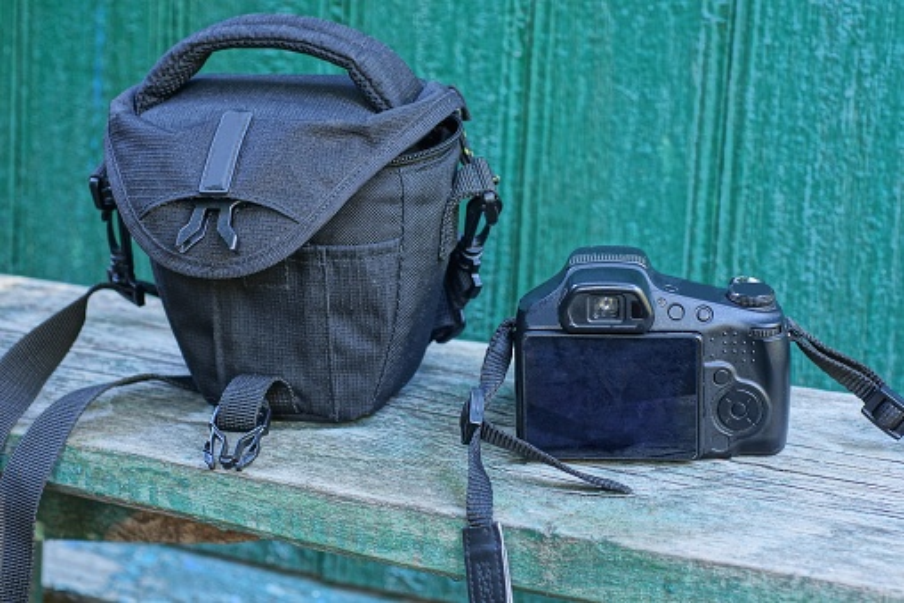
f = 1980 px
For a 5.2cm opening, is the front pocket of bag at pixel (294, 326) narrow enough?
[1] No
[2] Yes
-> [1] No
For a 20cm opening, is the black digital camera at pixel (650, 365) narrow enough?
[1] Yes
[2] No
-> [1] Yes
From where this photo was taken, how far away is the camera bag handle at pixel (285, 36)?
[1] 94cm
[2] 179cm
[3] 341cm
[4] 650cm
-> [1] 94cm
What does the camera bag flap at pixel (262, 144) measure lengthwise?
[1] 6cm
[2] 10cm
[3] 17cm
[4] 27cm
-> [3] 17cm
